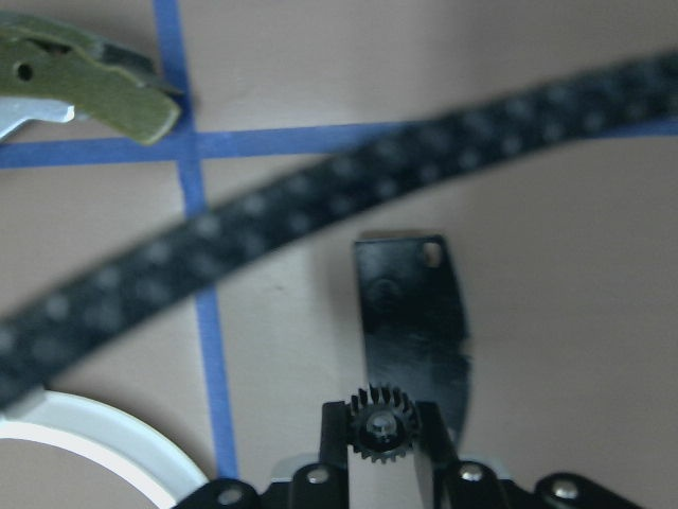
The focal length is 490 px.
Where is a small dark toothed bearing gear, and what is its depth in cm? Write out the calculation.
Pixel: (385, 421)
Edges: (350, 426), (417, 422)
Size in the image = sqrt((417 - 350)^2 + (426 - 422)^2) = 67 px
Physical size: about 2.0 cm
Depth = focal length * physical size / size in the image = 490 * 2.0 / 67 = 14.6 cm
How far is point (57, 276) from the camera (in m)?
0.212
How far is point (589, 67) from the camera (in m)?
0.173
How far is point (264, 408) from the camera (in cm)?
21.5
